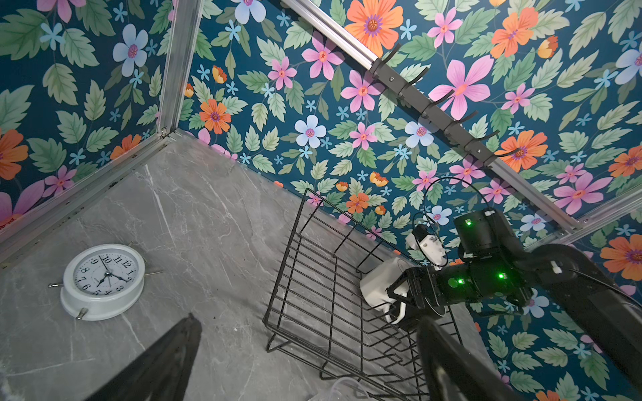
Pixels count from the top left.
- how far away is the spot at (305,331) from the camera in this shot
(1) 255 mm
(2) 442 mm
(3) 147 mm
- 2
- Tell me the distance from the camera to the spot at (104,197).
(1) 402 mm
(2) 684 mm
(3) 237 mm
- 1
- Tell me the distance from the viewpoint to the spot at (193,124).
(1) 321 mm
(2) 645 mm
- 2
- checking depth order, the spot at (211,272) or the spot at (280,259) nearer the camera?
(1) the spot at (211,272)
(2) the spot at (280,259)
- 1
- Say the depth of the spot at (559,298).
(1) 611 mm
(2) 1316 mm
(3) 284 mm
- 3
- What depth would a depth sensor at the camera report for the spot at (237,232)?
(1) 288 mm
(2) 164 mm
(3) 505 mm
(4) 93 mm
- 3
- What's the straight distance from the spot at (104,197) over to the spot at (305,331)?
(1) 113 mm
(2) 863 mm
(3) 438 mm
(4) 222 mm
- 3
